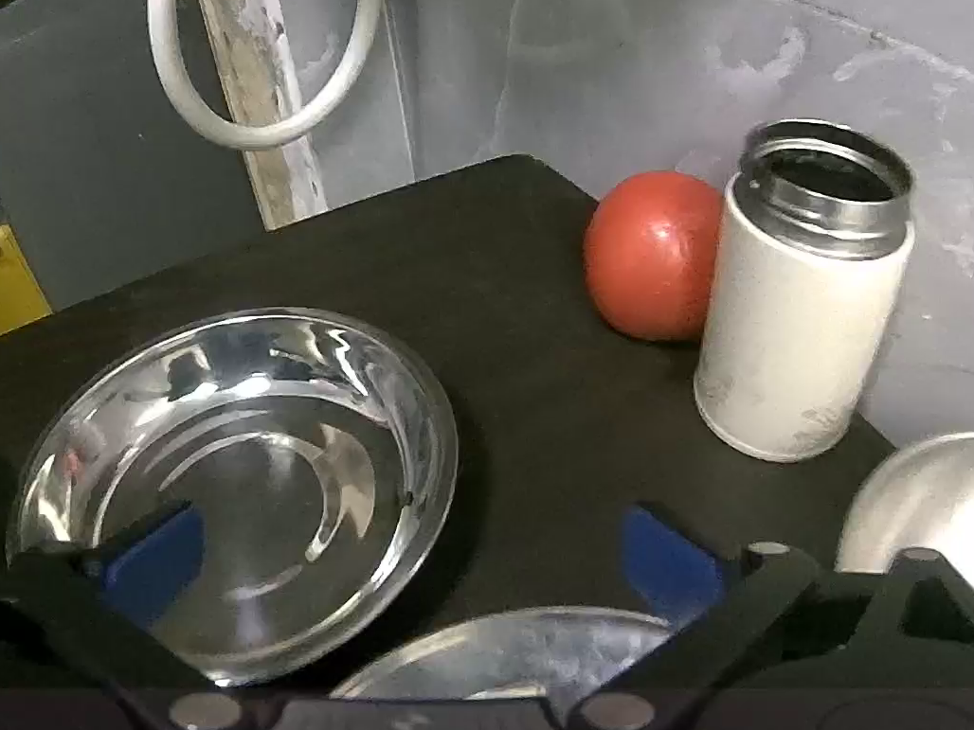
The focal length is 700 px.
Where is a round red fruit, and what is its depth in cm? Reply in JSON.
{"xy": [656, 269], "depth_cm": 24.6}
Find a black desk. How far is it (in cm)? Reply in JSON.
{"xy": [499, 288], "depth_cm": 32.8}
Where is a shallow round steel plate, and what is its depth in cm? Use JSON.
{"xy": [239, 491], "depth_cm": 25.2}
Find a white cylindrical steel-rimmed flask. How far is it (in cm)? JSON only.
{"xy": [802, 307], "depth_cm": 18.4}
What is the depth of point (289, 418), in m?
0.27
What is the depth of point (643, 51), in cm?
28.9
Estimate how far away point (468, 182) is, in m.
0.41
